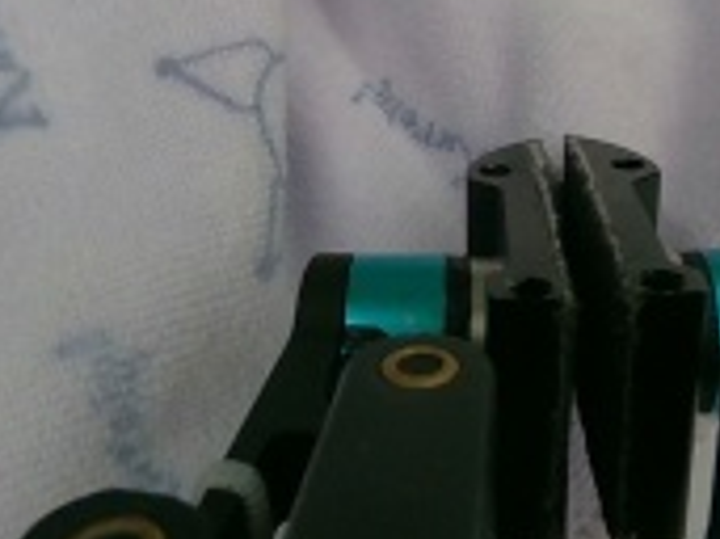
Question: How much distance separates the camera from pixel (40,418) in centimetres? No need to be exact. Just the number.
Answer: 10

Question: how far between pixel (612,334) and pixel (216,330)
In centimetres, please. No need to be exact. Just the number.
Answer: 5

Question: Estimate depth: pixel (166,381). In centimetres, please. No need to be exact. Just the number.
Answer: 10

Question: Depth difference? pixel (301,183) vs. pixel (612,334). In centimetres, please. No need to be exact. Just the number.
Answer: 4

Question: How far does pixel (414,86) lie from the point of view of this shot in centimetres? No need to be exact. Just the number.
Answer: 12

